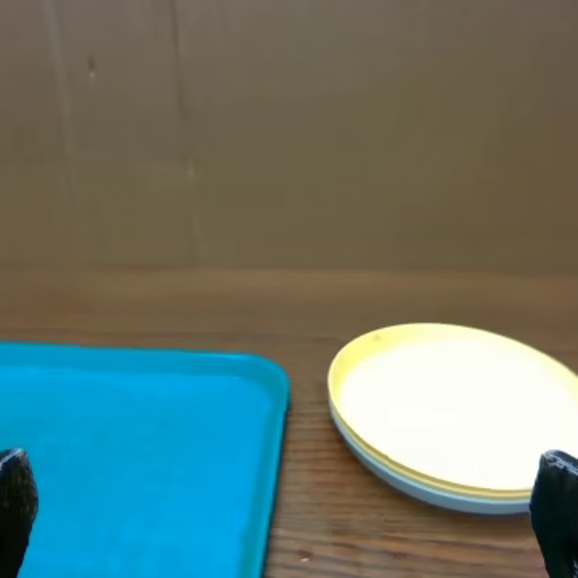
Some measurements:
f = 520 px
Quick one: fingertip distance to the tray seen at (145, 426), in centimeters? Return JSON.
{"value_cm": 30.9}

